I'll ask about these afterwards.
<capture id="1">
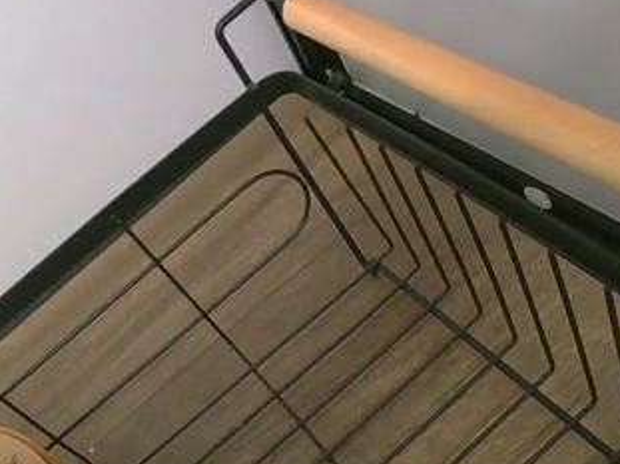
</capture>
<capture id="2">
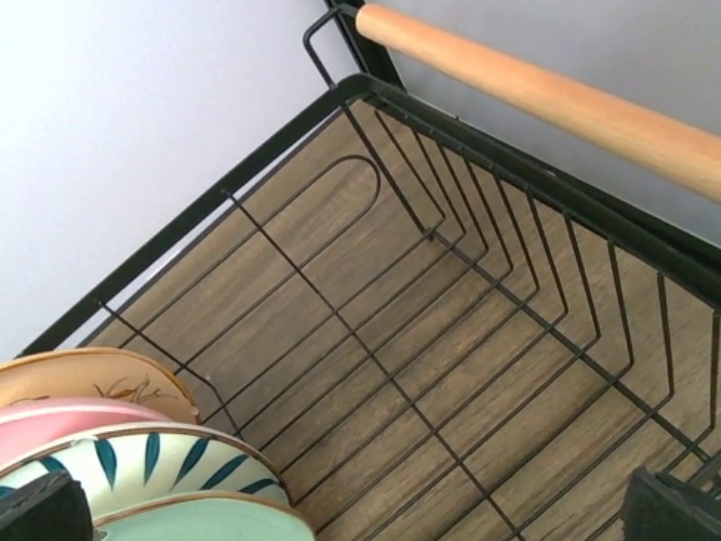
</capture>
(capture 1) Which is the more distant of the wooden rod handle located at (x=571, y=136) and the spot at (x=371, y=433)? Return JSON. {"value": "spot at (x=371, y=433)"}
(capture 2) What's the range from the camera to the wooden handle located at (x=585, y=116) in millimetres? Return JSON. {"value_mm": 222}
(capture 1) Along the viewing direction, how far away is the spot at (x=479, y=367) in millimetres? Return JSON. {"value_mm": 435}
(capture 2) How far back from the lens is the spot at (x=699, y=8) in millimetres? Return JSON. {"value_mm": 303}
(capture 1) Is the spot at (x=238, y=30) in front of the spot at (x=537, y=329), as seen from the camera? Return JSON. {"value": false}
